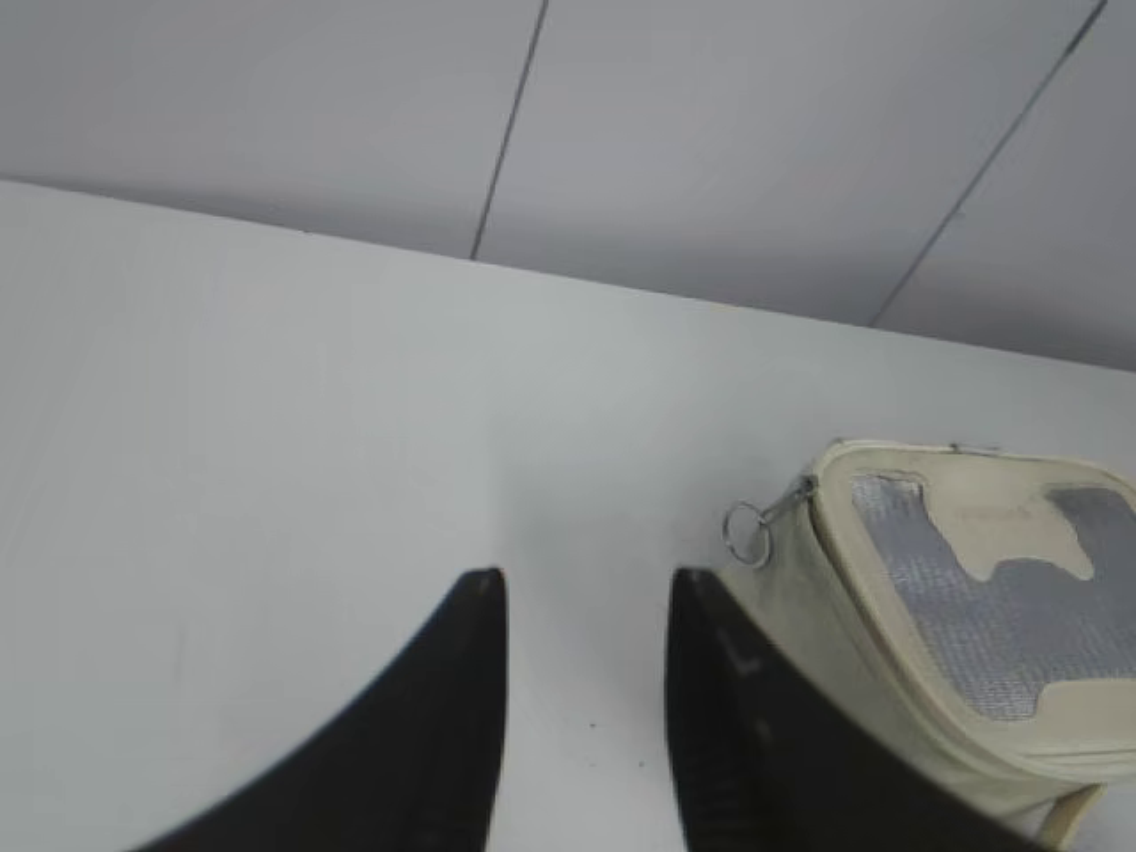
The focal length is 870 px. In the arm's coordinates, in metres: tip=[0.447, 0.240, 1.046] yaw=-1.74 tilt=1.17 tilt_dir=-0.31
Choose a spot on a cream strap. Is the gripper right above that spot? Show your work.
Cream strap: pixel (1062, 820)
Where the gripper would land: below the image
Gap right in the image: about 0.285 m
Gap up in the image: about 0.073 m
Image right, in the arm's axes = (cos(yaw), sin(yaw)) = (cos(-1.74), sin(-1.74)) = (-0.168, -0.986)
Image up, in the arm's axes = (-sin(yaw), cos(yaw)) = (0.986, -0.168)
Move = gap right * image right + gap up * image up = 0.285 * (-0.168, -0.986) + 0.073 * (0.986, -0.168) = (0.024, -0.293) m
Goal = tip + move = (0.447, 0.240) + (0.024, -0.293) = (0.471, -0.053) m
Distance to move = sqrt(0.024^2 + (-0.293)^2) = 0.294 m
Lined up (within 0.02 m)? 0.294 >= 0.02, so no
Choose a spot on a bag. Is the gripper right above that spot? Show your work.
Bag: pixel (948, 586)
Where the gripper would land: below the image
Gap right in the image: about 0.218 m
Gap up in the image: about 0.145 m
Image right, in the arm's axes = (cos(yaw), sin(yaw)) = (cos(-1.74), sin(-1.74)) = (-0.168, -0.986)
Image up, in the arm's axes = (-sin(yaw), cos(yaw)) = (0.986, -0.168)
Move = gap right * image right + gap up * image up = 0.218 * (-0.168, -0.986) + 0.145 * (0.986, -0.168) = (0.106, -0.239) m
Goal = tip + move = (0.447, 0.240) + (0.106, -0.239) = (0.553, 0.001) m
Distance to move = sqrt(0.106^2 + (-0.239)^2) = 0.261 m
Lined up (within 0.02 m)? 0.261 >= 0.02, so no
